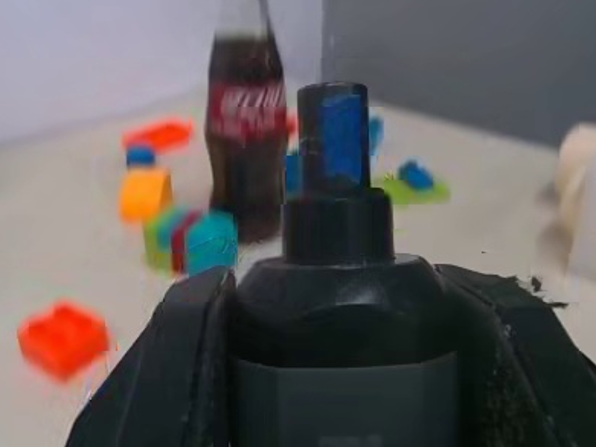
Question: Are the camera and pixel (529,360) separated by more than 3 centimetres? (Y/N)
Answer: Y.

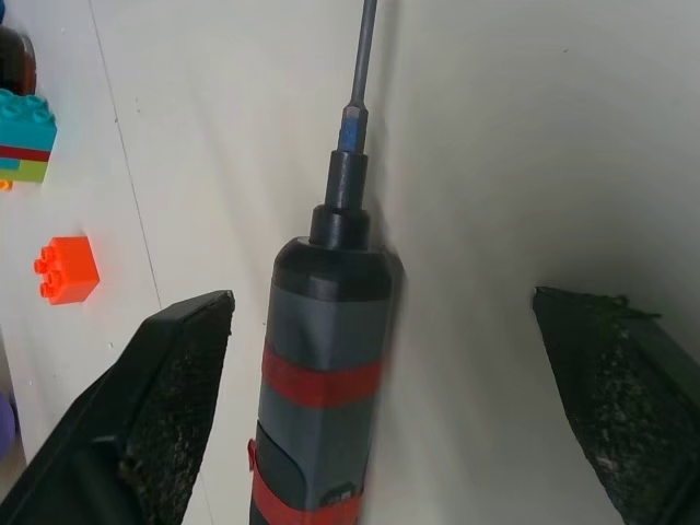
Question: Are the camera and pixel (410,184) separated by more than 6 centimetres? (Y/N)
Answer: Y.

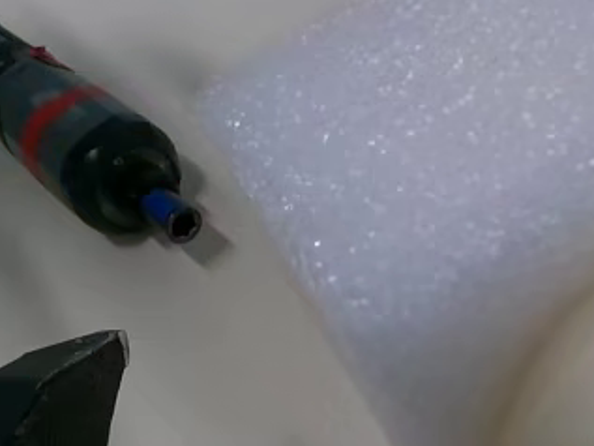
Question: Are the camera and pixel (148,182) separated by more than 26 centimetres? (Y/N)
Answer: N.

